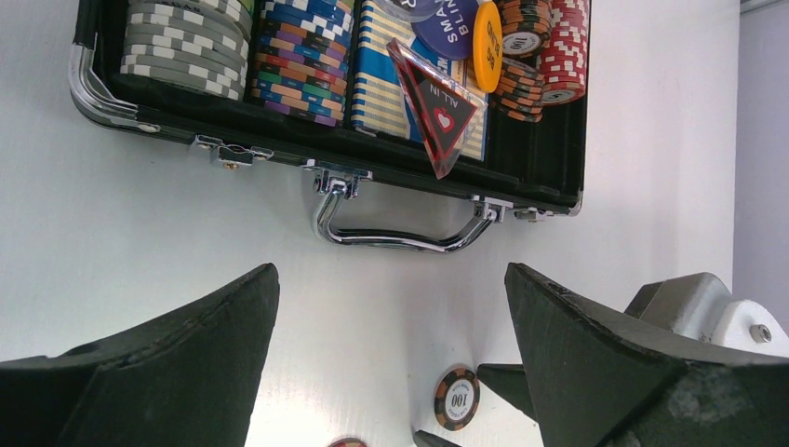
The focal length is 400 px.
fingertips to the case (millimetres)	80
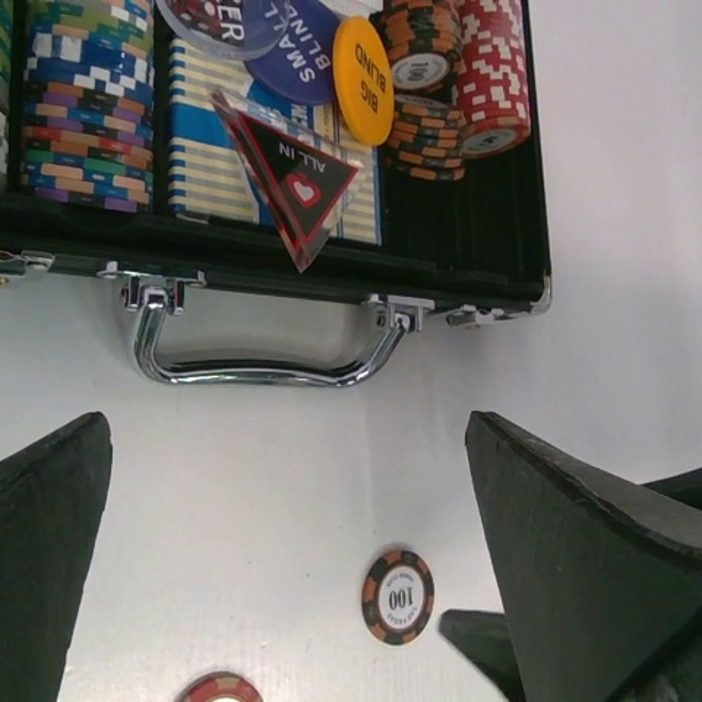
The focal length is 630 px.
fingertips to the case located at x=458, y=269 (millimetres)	167
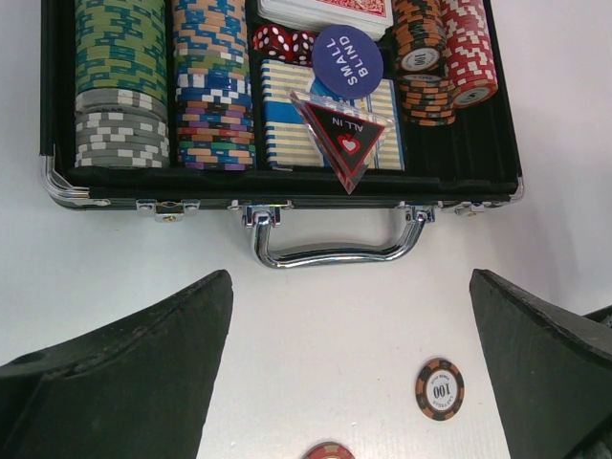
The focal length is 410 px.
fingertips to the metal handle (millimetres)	89
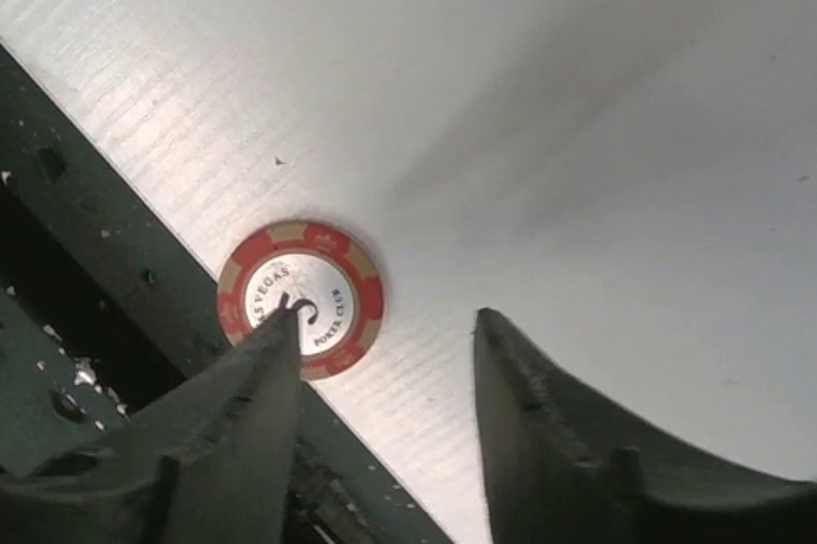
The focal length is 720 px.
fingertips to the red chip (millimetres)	32
